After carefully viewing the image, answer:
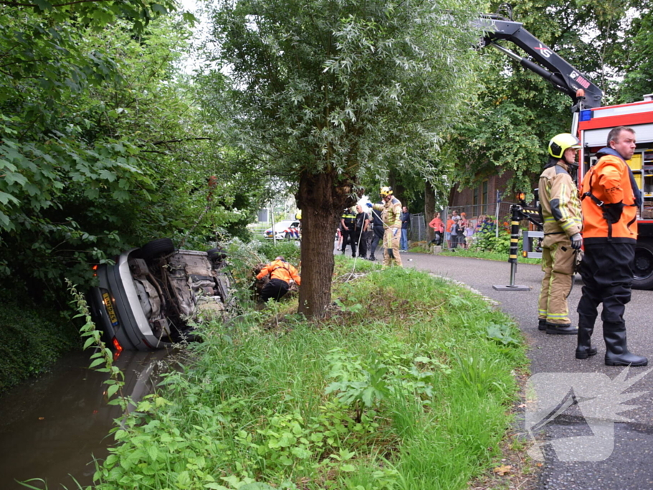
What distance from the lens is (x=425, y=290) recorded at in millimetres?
7935

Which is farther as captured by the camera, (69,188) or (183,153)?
(183,153)

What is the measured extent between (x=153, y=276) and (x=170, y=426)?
504cm

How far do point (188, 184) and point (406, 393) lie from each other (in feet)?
19.8

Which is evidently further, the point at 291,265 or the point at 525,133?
the point at 525,133

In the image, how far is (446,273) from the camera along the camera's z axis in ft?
37.3

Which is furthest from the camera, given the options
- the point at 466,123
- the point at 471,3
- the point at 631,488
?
the point at 466,123

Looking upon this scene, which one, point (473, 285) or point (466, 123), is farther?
point (473, 285)

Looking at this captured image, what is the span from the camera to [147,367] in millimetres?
7457

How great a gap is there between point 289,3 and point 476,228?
19.4 m

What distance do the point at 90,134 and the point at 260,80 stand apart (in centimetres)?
329

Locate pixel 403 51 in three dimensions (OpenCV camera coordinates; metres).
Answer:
(0.81, -2.03, 6.02)

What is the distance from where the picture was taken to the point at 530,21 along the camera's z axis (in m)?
20.2

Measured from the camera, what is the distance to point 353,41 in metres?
5.61

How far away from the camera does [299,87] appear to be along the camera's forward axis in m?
5.91

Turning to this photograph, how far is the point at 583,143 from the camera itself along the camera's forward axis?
10.6 m

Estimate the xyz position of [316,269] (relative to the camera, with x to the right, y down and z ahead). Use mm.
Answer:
(-123, 298, 6992)

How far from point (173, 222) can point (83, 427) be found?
161 inches

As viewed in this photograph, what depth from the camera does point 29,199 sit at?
5.33m

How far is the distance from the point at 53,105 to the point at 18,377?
136 inches

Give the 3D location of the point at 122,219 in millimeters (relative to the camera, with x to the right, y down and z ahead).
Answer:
(-2980, -376, 8323)

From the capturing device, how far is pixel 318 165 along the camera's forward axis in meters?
6.21

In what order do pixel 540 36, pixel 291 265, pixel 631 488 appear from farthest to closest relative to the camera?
pixel 540 36 → pixel 291 265 → pixel 631 488
